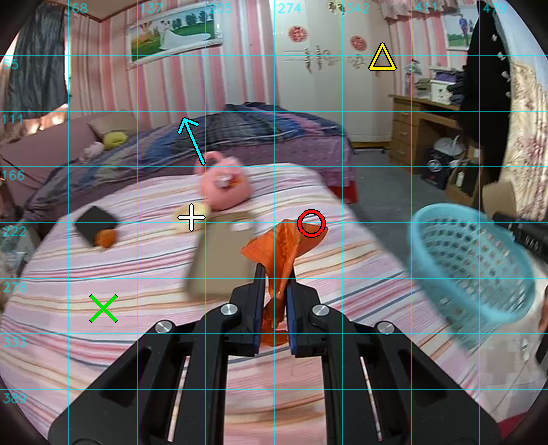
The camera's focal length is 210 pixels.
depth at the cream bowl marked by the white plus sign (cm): 32.5
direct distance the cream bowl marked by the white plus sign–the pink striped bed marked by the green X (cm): 19.9
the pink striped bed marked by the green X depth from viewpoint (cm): 17.6
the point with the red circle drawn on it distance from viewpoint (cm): 28.0
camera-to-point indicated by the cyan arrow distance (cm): 240.8
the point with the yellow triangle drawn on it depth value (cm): 181.7
